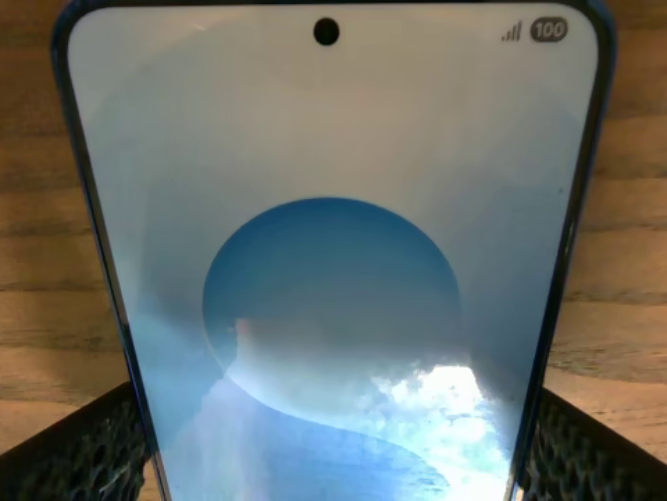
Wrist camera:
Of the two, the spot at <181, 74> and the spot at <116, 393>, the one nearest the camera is the spot at <181, 74>.
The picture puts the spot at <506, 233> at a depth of 7.0 centimetres.
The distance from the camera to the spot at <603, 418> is 9.5 centimetres.
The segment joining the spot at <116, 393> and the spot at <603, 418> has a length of 10.0 centimetres.
